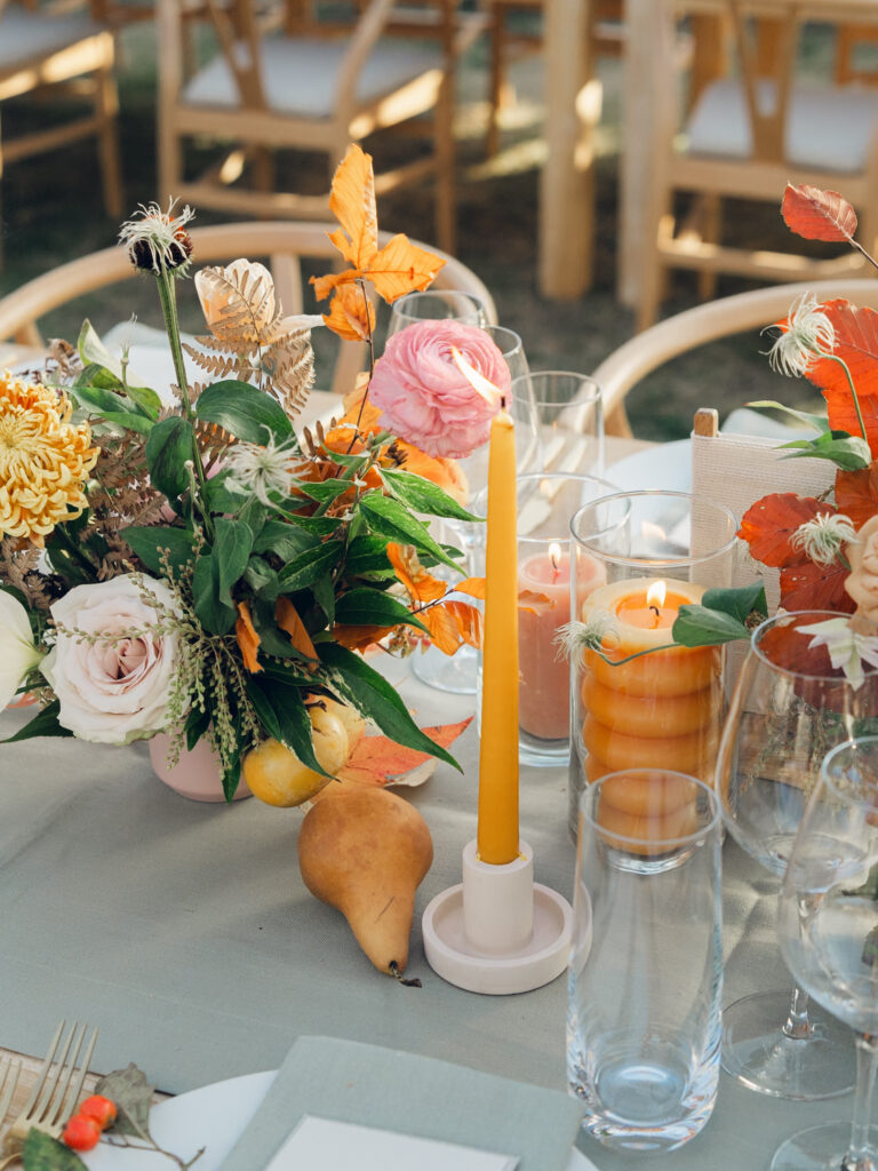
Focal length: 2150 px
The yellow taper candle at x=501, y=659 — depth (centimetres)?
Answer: Estimated at 92.0 cm.
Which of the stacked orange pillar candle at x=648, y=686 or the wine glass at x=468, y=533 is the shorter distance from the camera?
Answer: It looks like the stacked orange pillar candle is nearer.
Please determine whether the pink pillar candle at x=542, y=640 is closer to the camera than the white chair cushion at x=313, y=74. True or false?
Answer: True.
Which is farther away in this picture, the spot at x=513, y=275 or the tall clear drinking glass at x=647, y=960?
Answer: The spot at x=513, y=275, it's more distant.
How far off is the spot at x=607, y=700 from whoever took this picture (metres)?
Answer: Estimated at 0.964 m.
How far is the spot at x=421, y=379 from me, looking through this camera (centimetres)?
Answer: Approximately 91.7 cm.
